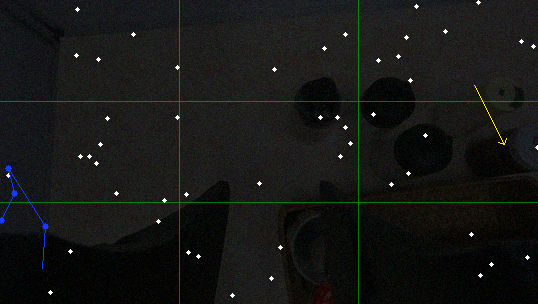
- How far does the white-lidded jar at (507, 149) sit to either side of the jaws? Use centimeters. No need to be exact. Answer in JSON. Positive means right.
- {"right_cm": 31}
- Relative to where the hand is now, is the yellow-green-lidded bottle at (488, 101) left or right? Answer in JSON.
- {"estimate": "right"}
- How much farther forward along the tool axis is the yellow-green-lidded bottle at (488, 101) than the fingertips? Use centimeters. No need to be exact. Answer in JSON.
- {"estimate_cm": 19}
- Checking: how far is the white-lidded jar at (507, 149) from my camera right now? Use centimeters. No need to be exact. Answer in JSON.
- {"estimate_cm": 36}
